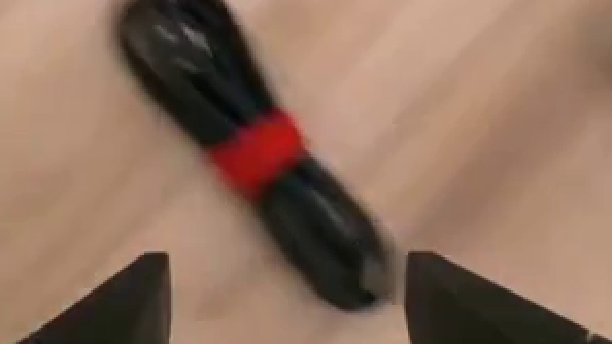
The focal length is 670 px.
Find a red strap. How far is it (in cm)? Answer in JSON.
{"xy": [256, 157], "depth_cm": 21.0}
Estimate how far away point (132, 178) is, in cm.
22.0
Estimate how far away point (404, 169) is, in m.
0.24
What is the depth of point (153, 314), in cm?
9.0
